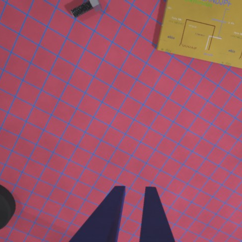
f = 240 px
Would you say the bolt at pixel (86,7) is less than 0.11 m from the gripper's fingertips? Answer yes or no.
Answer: No
